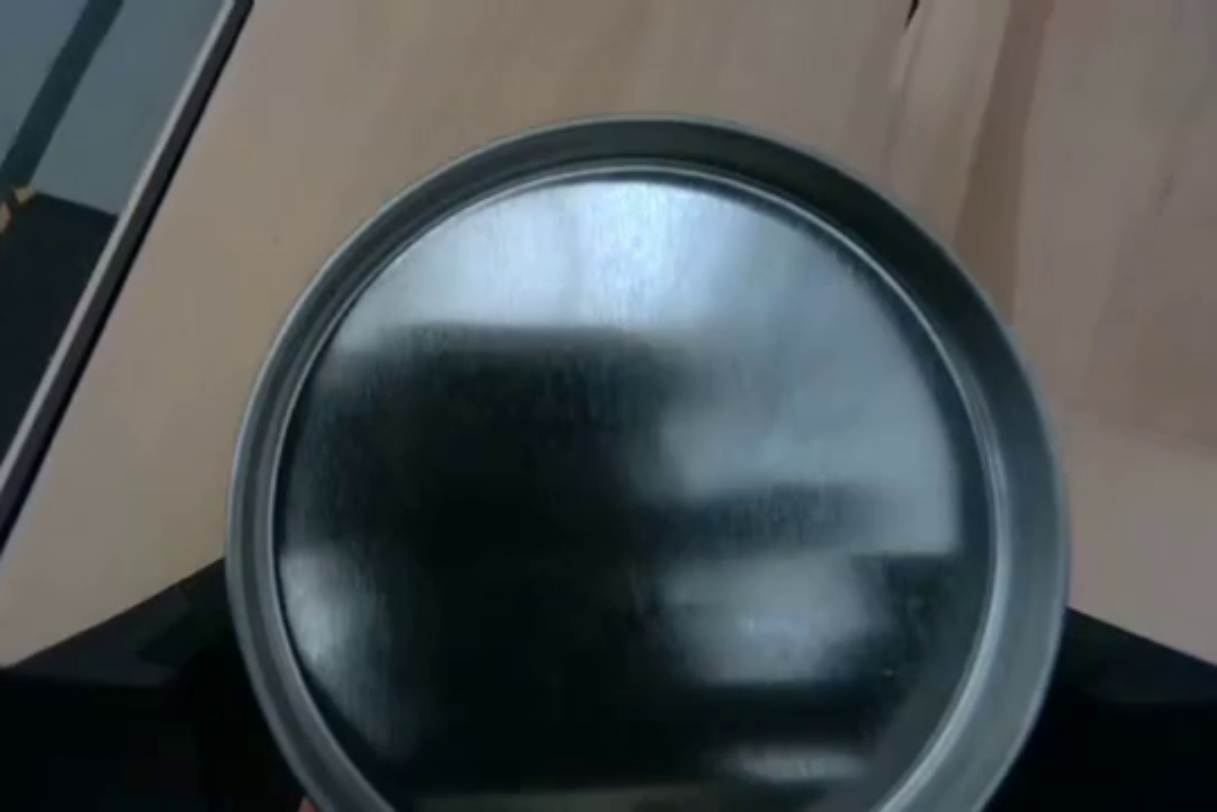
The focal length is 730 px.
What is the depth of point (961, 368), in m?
0.06
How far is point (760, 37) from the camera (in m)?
0.21
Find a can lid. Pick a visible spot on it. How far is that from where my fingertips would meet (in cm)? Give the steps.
Where the fingertips would meet: at (593, 540), depth ≈ 11.0 cm
Can lid: at (627, 542), depth ≈ 6.4 cm
Forward = object depth - fingertip depth = 6.4 - 11.0 = -4.6 cm
Right of the fingertips ≈ -0.1 cm
Down from the fingertips ≈ -0.8 cm
Total distance = sqrt(forward^2 + right^2 + down^2) = sqrt((-4.6)^2 + (-0.1)^2 + (-0.8)^2) = 4.7 cm
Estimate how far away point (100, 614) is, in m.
0.19
